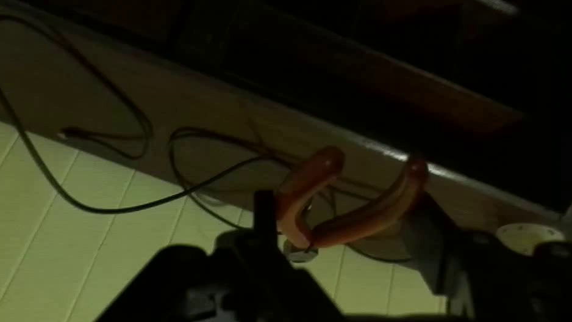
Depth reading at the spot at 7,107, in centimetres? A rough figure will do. 52 centimetres
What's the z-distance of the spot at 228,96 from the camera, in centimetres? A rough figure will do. 39 centimetres
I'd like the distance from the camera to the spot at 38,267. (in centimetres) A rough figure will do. 54 centimetres
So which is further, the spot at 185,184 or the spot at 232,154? The spot at 185,184
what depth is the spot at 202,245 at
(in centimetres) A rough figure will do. 61 centimetres
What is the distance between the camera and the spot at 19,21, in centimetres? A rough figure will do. 37 centimetres
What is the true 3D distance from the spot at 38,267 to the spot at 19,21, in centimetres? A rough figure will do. 31 centimetres
